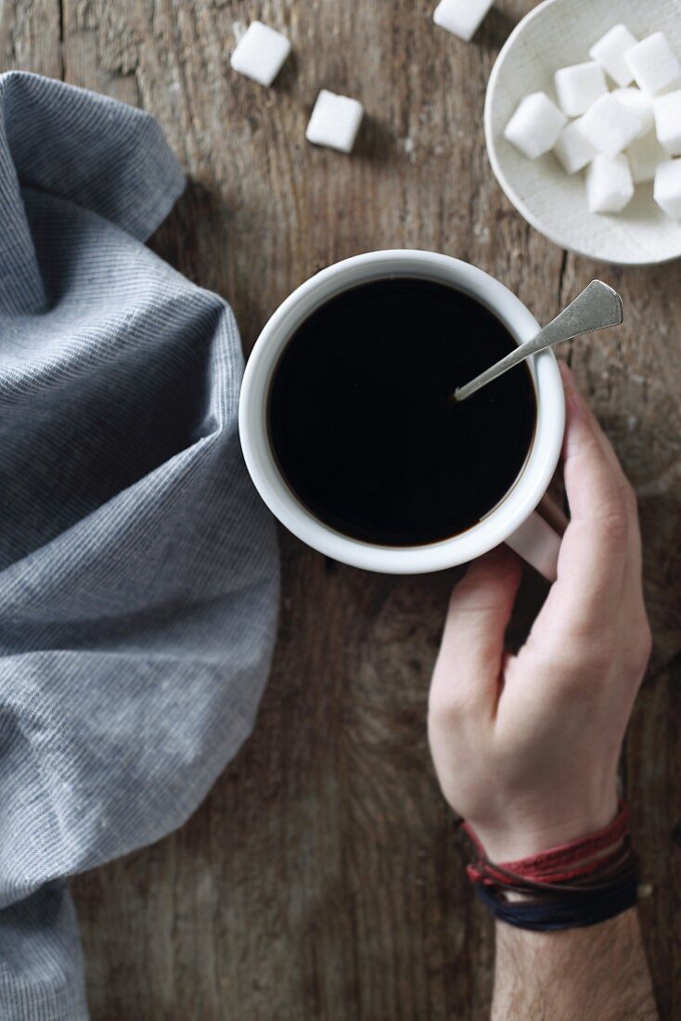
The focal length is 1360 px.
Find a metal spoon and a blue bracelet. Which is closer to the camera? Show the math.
Metal spoon: at (557, 330), depth ≈ 43.4 cm
Blue bracelet: at (561, 908), depth ≈ 49.2 cm
Compare the depths: 43.4 < 49.2
Answer: metal spoon
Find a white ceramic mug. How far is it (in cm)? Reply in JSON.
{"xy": [511, 506], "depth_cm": 44.4}
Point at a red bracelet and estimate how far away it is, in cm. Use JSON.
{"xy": [556, 857], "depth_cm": 49.1}
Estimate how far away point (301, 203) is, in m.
0.51
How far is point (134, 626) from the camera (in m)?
0.50
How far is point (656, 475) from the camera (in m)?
0.51
